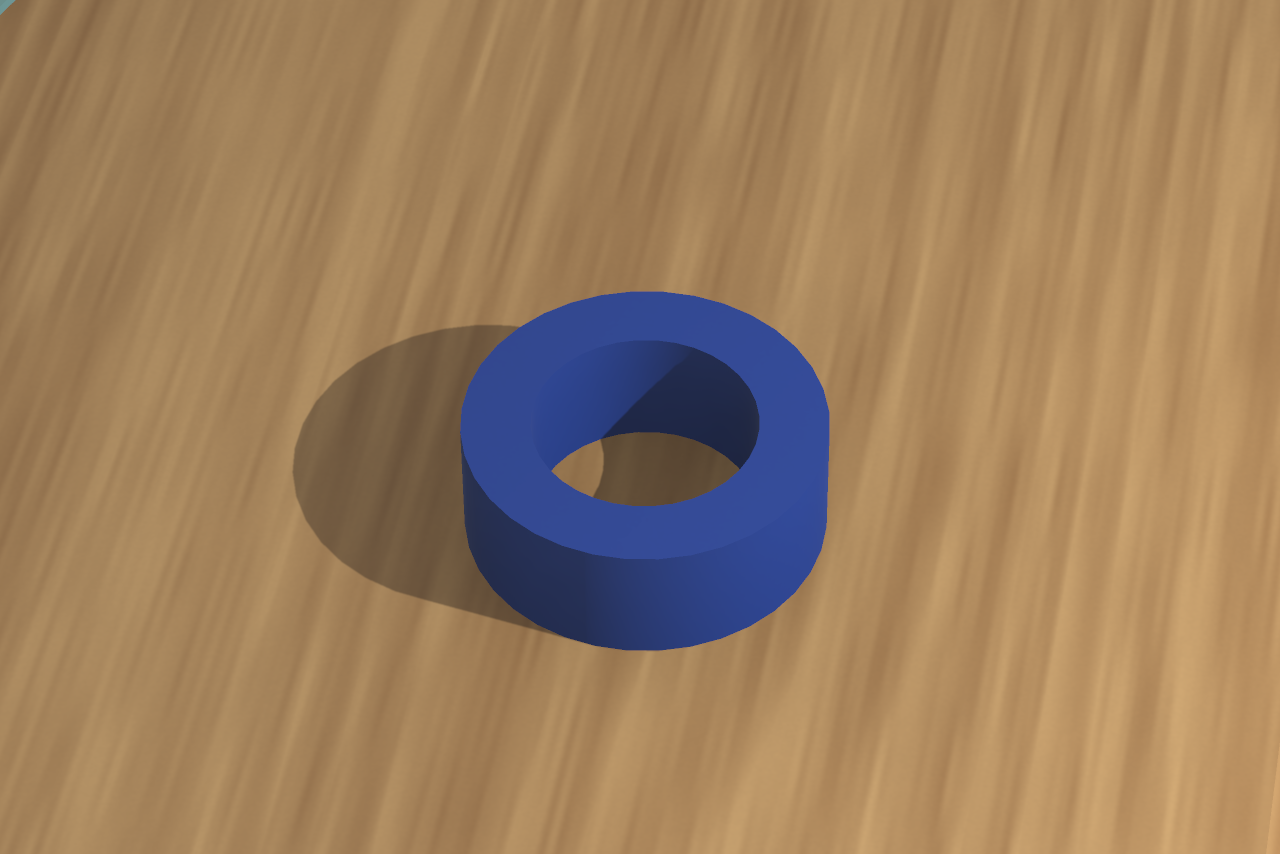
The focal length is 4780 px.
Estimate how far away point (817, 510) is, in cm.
66.6
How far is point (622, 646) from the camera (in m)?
0.66
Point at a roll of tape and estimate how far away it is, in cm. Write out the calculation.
Pixel: (645, 551)
Edges: (462, 466), (827, 476)
Size in the image = sqrt((827 - 462)^2 + (476 - 466)^2) = 365 px
True size: about 5.1 cm
Depth = focal length * true size / size in the image = 4780 * 5.1 / 365 = 66.8 cm
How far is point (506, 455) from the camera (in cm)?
66.3
